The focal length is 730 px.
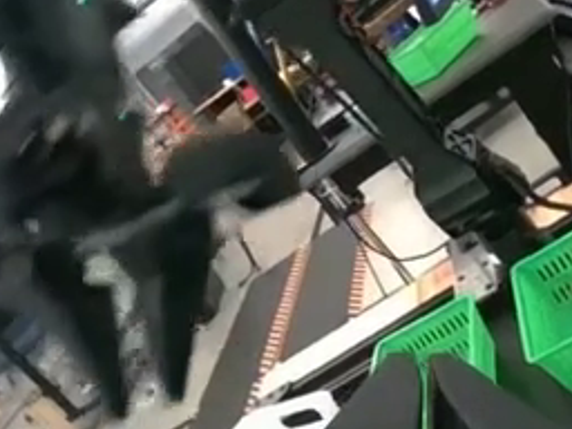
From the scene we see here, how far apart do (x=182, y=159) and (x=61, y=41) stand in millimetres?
86

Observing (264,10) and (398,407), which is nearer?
(398,407)

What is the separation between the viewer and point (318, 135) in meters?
1.138

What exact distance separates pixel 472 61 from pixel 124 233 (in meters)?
0.834

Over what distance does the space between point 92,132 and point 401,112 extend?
376mm

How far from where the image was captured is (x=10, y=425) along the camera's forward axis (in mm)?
4964

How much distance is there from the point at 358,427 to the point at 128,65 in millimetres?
322

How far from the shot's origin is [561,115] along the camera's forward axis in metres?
1.034

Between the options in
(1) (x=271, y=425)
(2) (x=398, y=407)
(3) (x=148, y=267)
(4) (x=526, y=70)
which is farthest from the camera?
(4) (x=526, y=70)

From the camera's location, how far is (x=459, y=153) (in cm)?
66.1

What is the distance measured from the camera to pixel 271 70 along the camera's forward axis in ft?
3.450

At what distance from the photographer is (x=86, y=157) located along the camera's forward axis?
31.9 centimetres

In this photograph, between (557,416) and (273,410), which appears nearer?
(557,416)

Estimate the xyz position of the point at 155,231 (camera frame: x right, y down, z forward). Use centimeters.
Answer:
(-5.4, 0.7, 31.2)

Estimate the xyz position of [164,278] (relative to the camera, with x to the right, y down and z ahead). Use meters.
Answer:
(-0.052, 0.028, 0.319)

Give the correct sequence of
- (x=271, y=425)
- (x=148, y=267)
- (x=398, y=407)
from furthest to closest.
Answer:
(x=271, y=425)
(x=148, y=267)
(x=398, y=407)

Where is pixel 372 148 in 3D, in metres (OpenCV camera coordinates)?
(0.133, -0.100, 1.108)

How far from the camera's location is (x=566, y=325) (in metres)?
0.599

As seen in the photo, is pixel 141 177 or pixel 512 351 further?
pixel 512 351

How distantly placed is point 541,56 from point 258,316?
2.732 m

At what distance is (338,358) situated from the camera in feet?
2.798

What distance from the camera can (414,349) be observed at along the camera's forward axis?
70.1cm

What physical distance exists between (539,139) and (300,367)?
50.5 centimetres
